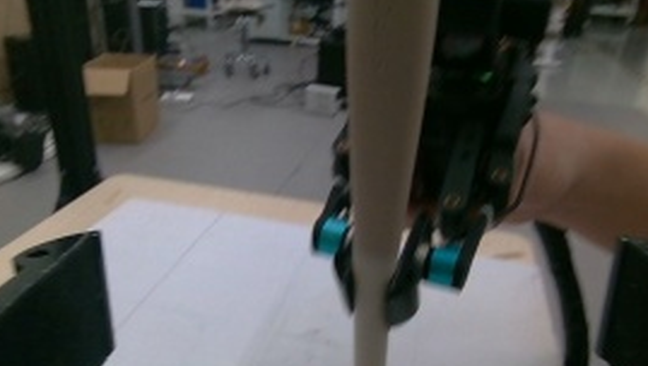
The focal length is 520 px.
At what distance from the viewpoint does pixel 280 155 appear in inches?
101.62

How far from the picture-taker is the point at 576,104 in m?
3.578

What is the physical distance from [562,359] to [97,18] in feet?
12.311

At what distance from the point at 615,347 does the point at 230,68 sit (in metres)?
4.140

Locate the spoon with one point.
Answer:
[386, 119]

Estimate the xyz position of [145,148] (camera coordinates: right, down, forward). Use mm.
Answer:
(-878, -170, 2555)

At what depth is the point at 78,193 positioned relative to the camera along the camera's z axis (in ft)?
4.692

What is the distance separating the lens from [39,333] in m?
0.067

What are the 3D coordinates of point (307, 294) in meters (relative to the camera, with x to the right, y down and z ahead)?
(-0.017, 0.110, 0.505)

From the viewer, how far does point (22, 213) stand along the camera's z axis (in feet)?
6.257

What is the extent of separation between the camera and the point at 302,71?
4266mm

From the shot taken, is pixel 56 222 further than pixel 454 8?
Yes

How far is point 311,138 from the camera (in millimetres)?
2829

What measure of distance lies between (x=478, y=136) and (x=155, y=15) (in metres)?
3.793

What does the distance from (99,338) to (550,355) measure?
45.3 cm

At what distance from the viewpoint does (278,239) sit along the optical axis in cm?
60.0

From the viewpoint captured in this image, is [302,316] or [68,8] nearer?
[302,316]

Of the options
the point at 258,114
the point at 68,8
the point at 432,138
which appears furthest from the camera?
the point at 258,114
